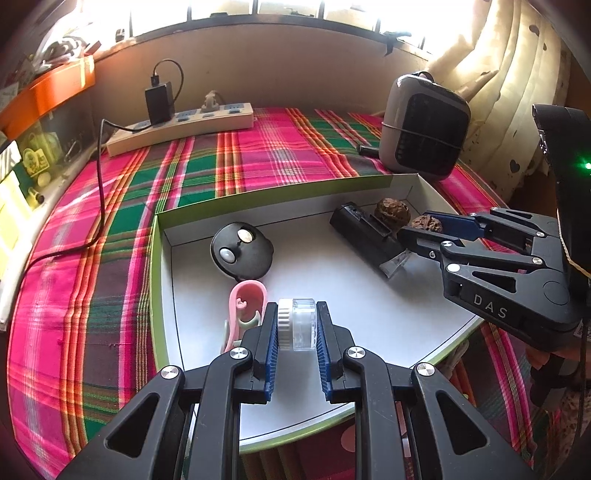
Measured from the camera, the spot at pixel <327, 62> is 366 mm away.
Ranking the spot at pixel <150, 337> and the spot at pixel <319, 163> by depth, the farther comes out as the spot at pixel <319, 163>.
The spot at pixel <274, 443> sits 63 mm from the camera.
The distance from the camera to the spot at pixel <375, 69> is 380 mm.
